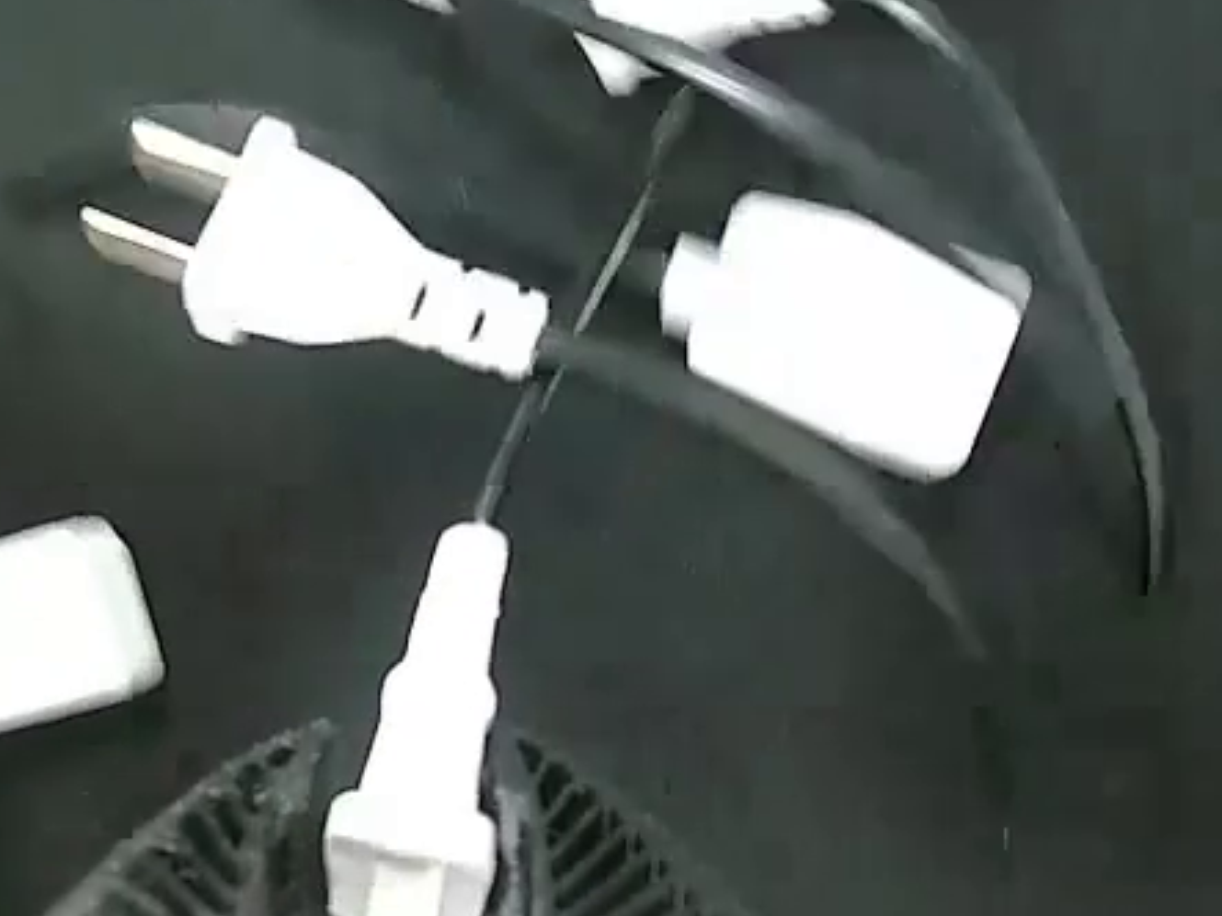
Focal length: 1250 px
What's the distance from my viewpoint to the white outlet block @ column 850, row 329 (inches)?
around 8.0 inches
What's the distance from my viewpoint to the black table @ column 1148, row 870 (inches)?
around 9.0 inches
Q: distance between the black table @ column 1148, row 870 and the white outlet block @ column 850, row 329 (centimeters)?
around 11.5 centimeters
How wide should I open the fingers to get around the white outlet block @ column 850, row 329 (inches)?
around 1.3 inches
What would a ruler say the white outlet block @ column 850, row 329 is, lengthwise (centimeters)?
around 5.9 centimeters
